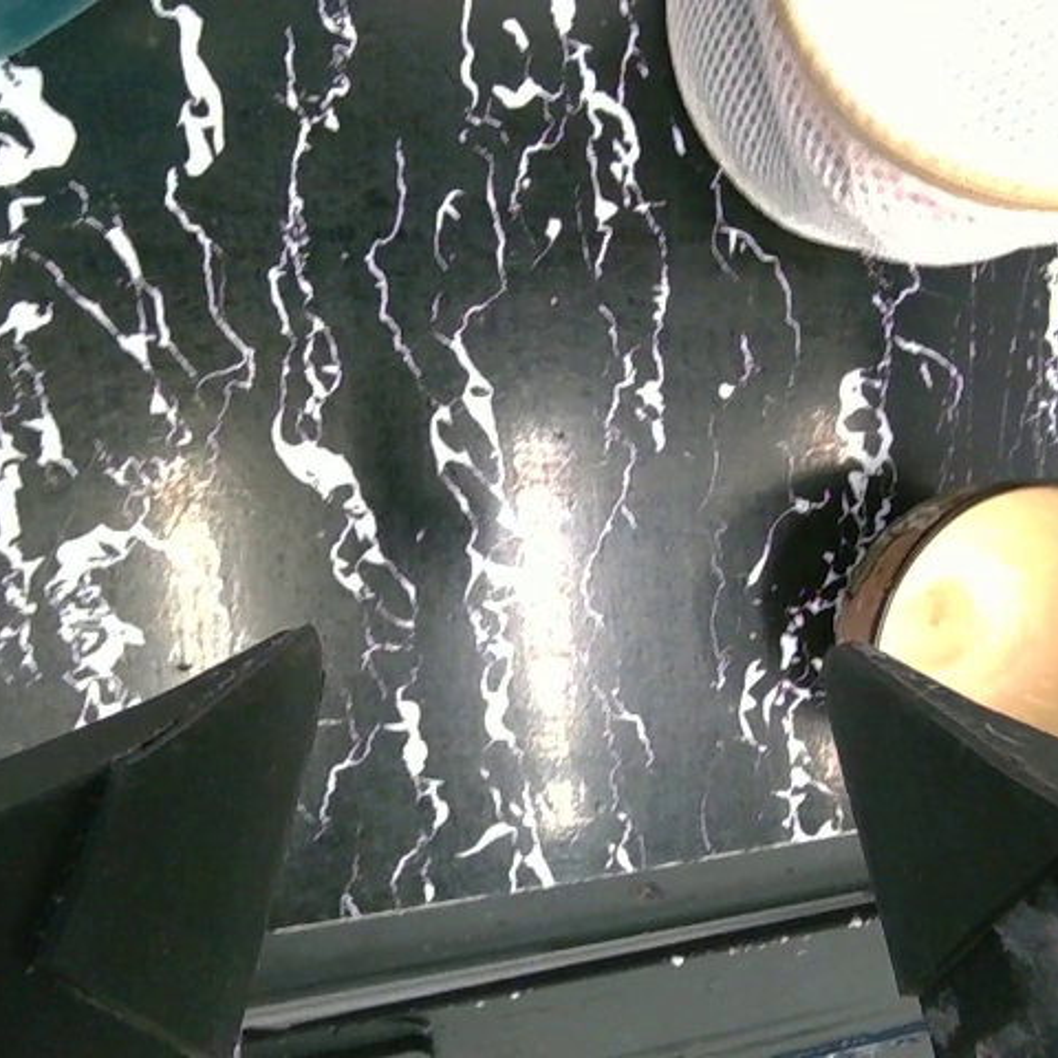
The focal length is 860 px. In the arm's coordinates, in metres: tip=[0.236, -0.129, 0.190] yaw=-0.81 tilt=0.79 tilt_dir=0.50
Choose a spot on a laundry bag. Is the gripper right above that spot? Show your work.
Laundry bag: at (873, 155)
Spot straight below the gripper: (459, 537)
Offset right in the picture ≈ 0.097 m
Offset up in the picture ≈ 0.113 m
Picture right, in the arm's axes = (cos(yaw), sin(yaw)) = (cos(-0.81), sin(-0.81)) = (0.689, -0.724)
Picture up, in the arm's axes = (-sin(yaw), cos(yaw)) = (0.724, 0.689)
Move = offset right · picture right + offset up · picture up = 0.097 · (0.689, -0.724) + 0.113 · (0.724, 0.689) = (0.149, 0.008) m
Goal = tip + move = (0.236, -0.129) + (0.149, 0.008) = (0.385, -0.121) m
Length of the move = √(0.149² + 0.008²) = 0.149 m
Lined up (within 0.02 m)? 0.149 ≥ 0.02, so no
